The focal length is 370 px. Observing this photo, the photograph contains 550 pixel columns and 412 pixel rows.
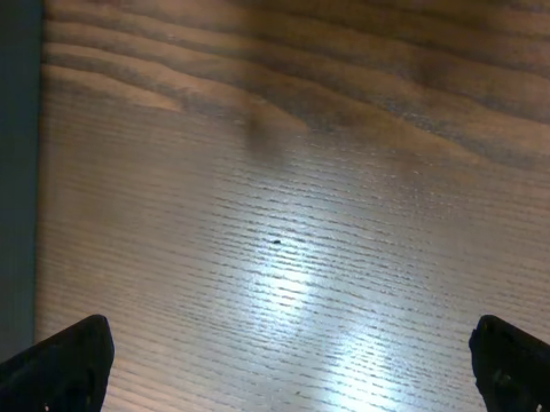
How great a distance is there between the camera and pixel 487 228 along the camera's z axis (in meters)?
0.164

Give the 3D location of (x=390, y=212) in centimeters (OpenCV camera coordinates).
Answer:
(5.3, 0.3, 17.0)

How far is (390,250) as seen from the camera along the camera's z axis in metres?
0.174

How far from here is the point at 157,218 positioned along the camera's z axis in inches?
7.49

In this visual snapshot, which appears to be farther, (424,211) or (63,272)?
(63,272)

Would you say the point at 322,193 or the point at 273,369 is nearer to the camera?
the point at 322,193

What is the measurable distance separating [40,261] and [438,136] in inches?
8.45

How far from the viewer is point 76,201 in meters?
0.196

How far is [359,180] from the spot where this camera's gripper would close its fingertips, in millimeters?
94

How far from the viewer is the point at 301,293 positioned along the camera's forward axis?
18.6cm

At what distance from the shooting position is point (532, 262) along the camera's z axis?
164 mm

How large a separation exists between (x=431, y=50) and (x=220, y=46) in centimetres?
9.0

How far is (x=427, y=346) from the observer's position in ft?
0.596

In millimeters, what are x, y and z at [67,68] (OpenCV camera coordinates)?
(-99, -66, 180)

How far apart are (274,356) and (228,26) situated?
0.163 meters

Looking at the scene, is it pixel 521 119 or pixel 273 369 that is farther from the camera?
pixel 273 369

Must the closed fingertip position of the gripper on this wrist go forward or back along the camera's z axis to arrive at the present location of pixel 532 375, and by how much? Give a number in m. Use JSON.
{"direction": "back", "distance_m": 0.027}

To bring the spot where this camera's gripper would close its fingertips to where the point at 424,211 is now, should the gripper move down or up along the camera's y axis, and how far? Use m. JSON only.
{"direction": "up", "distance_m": 0.032}

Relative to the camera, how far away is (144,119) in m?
0.179

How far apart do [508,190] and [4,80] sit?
0.225m

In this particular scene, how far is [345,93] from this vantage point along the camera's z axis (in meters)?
0.161

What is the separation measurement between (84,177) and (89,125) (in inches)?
1.07

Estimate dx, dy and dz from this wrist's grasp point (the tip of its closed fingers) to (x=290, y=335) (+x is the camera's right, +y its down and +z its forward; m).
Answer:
(0.006, 0.034, 0.098)

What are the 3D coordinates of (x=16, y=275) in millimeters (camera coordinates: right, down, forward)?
(-134, 36, 195)

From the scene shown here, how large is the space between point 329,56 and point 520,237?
117 mm
